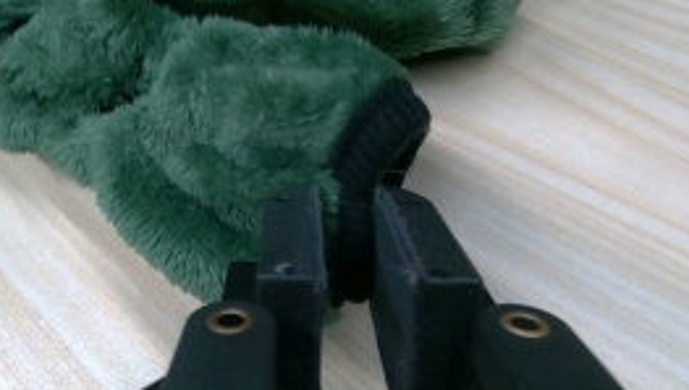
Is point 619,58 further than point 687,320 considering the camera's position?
Yes

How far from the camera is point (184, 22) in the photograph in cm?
13.4

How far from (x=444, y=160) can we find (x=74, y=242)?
0.349 ft

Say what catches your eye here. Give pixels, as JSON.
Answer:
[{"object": "garment", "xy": [166, 43]}]

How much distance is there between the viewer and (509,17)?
0.570 ft

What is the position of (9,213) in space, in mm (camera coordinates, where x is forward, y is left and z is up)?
(160, 100, -6)

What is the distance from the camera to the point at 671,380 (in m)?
0.130

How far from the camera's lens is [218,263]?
0.326ft

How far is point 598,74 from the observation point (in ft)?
0.581

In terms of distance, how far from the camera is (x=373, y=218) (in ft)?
0.314

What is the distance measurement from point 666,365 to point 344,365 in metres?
0.070

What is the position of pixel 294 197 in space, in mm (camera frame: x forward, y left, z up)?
(94, 8, 0)

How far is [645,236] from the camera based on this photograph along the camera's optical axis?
148 mm

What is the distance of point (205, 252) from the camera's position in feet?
0.330

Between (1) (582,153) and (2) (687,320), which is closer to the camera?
(2) (687,320)

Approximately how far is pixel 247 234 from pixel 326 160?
0.019m

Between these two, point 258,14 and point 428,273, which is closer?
point 428,273

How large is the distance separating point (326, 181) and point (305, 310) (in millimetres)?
32
